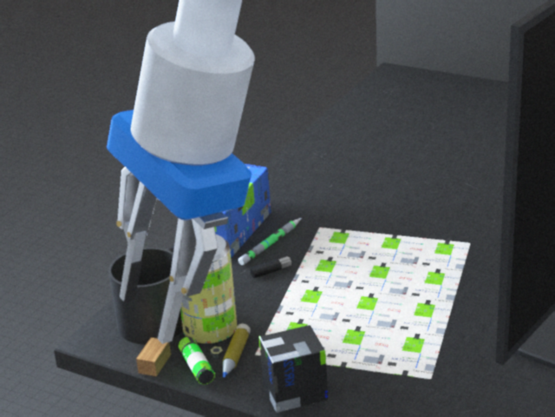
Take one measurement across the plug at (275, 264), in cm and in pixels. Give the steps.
True size ≈ 5.7 cm
Opposite edges: (250, 273), (290, 260)
Apparent size = sqrt((290 - 250)^2 + (273 - 260)^2) = 42 px
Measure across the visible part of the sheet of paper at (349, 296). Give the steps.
True size ≈ 20.8 cm
Opposite edges: (289, 288), (450, 311)
Apparent size = sqrt((450 - 289)^2 + (311 - 288)^2) = 163 px
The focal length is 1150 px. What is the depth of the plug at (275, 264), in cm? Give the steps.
Distance = focal length * true size / apparent size = 1150 * 5.7 / 42 = 156.1 cm
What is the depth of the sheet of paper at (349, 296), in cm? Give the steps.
Distance = focal length * true size / apparent size = 1150 * 20.8 / 163 = 146.7 cm
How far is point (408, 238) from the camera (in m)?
1.570
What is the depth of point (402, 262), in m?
1.519
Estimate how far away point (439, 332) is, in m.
1.382
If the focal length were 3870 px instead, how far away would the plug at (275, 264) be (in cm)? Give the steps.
Distance = focal length * true size / apparent size = 3870 * 5.7 / 42 = 525.2 cm
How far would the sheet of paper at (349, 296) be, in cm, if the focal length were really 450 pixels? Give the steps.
Distance = focal length * true size / apparent size = 450 * 20.8 / 163 = 57.4 cm
